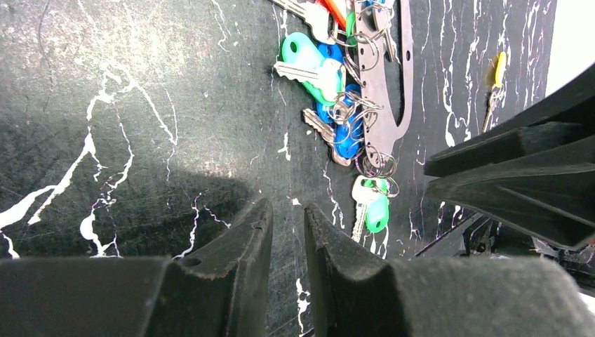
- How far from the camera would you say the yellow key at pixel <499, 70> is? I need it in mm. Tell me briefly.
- Roughly 367 mm from the viewpoint.
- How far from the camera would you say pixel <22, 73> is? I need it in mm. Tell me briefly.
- Roughly 99 mm from the viewpoint.
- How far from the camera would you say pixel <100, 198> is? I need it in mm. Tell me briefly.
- Roughly 119 mm from the viewpoint.
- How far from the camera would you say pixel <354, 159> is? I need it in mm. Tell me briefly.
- Roughly 213 mm from the viewpoint.
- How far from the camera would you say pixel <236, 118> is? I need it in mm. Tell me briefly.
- Roughly 152 mm from the viewpoint.
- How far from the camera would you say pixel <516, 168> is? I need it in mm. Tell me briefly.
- Roughly 152 mm from the viewpoint.
